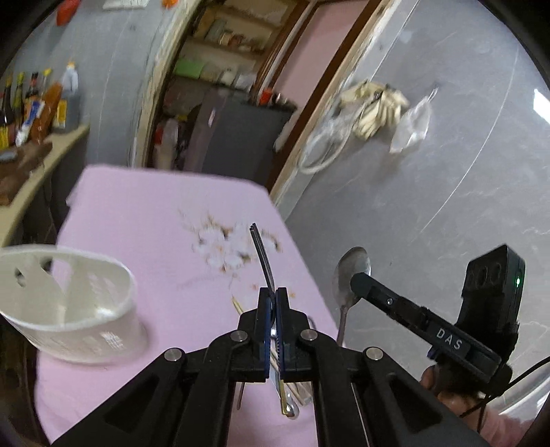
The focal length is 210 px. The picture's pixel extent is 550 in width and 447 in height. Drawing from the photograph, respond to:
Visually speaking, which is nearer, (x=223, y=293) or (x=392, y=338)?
(x=223, y=293)

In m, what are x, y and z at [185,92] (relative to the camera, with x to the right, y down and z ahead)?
(-0.797, -1.208, 1.522)

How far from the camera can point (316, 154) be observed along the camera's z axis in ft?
3.244

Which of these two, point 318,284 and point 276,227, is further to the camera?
point 318,284

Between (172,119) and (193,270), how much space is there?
1.698 meters

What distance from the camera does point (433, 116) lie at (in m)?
0.532

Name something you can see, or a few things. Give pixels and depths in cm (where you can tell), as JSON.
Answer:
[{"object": "white holder", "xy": [69, 309]}, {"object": "fork", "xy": [262, 256]}, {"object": "spoon", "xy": [349, 273], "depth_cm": 16.9}]

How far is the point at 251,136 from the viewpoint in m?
1.219

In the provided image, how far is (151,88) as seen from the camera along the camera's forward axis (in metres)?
0.536

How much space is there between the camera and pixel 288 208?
3.929 feet

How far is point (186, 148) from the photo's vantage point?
157.0 cm

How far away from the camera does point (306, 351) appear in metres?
0.070

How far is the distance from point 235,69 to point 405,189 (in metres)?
1.889

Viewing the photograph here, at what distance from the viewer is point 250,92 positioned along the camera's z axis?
1705 mm

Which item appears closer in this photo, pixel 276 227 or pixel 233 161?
pixel 276 227

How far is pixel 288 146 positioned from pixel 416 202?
681 mm

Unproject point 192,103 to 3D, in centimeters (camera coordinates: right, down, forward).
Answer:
(-74.3, -112.2, 161.5)

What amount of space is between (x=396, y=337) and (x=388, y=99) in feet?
2.932
